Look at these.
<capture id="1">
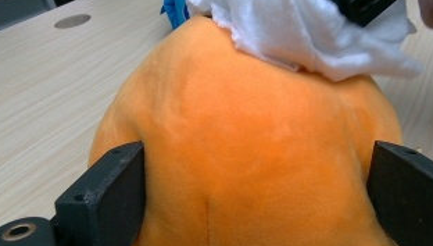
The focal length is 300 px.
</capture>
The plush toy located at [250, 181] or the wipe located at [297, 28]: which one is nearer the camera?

Pretty sure it's the plush toy.

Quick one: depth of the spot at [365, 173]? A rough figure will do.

4 in, roughly.

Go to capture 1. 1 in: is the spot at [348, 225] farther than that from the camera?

yes

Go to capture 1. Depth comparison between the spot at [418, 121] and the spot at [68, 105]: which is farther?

the spot at [68, 105]

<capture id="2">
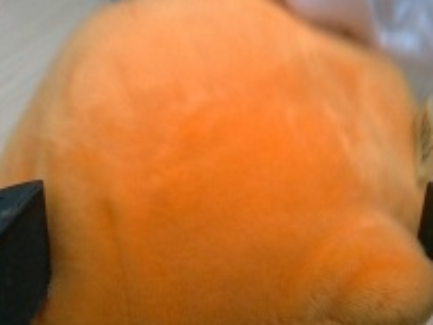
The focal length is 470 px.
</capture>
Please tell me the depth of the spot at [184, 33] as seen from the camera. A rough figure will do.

That's 5 in.

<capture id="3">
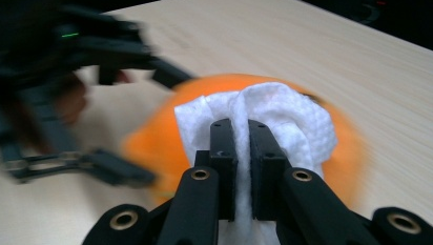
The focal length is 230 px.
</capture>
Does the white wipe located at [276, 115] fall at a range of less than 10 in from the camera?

yes

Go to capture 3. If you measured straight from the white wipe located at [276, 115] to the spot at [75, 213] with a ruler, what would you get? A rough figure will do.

7 in

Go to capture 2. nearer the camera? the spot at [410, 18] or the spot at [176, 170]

The closer one is the spot at [176, 170].

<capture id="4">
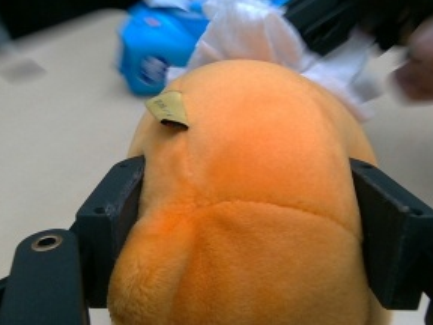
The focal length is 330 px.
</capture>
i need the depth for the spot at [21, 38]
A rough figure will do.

68 in from the camera.

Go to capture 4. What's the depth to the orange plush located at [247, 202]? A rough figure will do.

Close to 3 in.

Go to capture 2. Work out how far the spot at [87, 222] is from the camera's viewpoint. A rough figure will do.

Roughly 3 in from the viewpoint.

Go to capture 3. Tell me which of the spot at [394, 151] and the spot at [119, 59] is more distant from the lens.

The spot at [394, 151], it's more distant.

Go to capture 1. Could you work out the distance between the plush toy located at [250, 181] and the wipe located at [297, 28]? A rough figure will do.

The distance is about 2 in.

